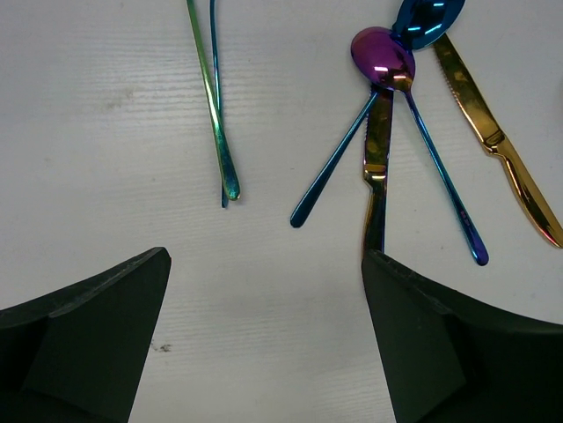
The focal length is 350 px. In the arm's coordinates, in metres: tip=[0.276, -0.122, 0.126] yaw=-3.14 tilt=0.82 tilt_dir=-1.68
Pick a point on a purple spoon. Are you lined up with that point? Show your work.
Purple spoon: at (380, 56)
Where the gripper would land, going straight down: (254, 229)
Gap right in the picture ≈ 0.087 m
Gap up in the picture ≈ 0.123 m
Picture right, in the arm's axes = (cos(yaw), sin(yaw)) = (cos(-3.14), sin(-3.14)) = (-1.000, -0.002)
Picture up, in the arm's axes = (-sin(yaw), cos(yaw)) = (0.002, -1.000)
Move = gap right * picture right + gap up * picture up = 0.087 * (-1.000, -0.002) + 0.123 * (0.002, -1.000) = (-0.087, -0.123) m
Goal = tip + move = (0.276, -0.122) + (-0.087, -0.123) = (0.189, -0.245) m
Length of the move = sqrt((-0.087)^2 + (-0.123)^2) = 0.151 m
Lined up (within 0.02 m)? 0.151 >= 0.02, so no
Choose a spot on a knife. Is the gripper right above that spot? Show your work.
Knife: at (495, 141)
Where the gripper would land, going straight down: (254, 229)
Gap right in the picture ≈ 0.189 m
Gap up in the picture ≈ 0.069 m
Picture right, in the arm's axes = (cos(yaw), sin(yaw)) = (cos(-3.14), sin(-3.14)) = (-1.000, -0.002)
Picture up, in the arm's axes = (-sin(yaw), cos(yaw)) = (0.002, -1.000)
Move = gap right * picture right + gap up * picture up = 0.189 * (-1.000, -0.002) + 0.069 * (0.002, -1.000) = (-0.189, -0.069) m
Goal = tip + move = (0.276, -0.122) + (-0.189, -0.069) = (0.087, -0.191) m
Length of the move = sqrt((-0.189)^2 + (-0.069)^2) = 0.201 m
Lined up (within 0.02 m)? 0.201 >= 0.02, so no
